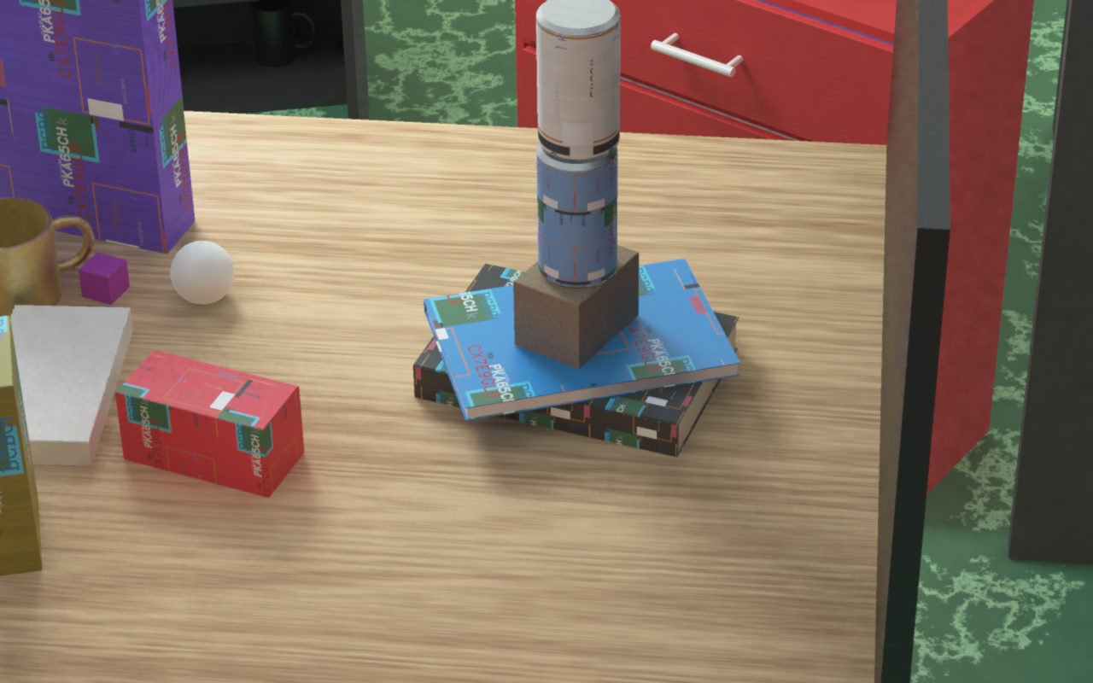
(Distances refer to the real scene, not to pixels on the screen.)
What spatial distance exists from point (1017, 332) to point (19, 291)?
162.2 cm

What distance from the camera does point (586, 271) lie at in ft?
7.447

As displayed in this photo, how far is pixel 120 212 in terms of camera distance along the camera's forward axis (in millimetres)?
2526

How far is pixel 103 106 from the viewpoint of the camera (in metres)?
2.462

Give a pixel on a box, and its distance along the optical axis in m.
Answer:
(575,312), 2.272 m

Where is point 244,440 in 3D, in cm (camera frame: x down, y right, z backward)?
(7.9, -24.3, -222.1)

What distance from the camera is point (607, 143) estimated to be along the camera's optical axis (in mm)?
2211

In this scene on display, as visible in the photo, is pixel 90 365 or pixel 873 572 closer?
pixel 873 572

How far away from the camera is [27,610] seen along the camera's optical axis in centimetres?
214.1

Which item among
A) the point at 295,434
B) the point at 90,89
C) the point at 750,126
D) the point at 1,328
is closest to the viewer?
the point at 1,328

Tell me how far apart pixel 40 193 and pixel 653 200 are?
0.570 m

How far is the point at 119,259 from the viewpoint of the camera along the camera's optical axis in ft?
8.122

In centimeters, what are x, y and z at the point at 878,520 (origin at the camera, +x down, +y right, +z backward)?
(14.3, 26.5, -220.8)

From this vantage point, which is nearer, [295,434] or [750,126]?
[295,434]

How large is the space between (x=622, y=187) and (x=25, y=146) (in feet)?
1.831

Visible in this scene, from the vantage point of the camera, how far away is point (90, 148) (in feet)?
8.185

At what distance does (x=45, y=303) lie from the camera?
8.059 feet

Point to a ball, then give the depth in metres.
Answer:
[202, 272], 2.433 metres

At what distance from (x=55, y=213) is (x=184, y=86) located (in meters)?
1.620
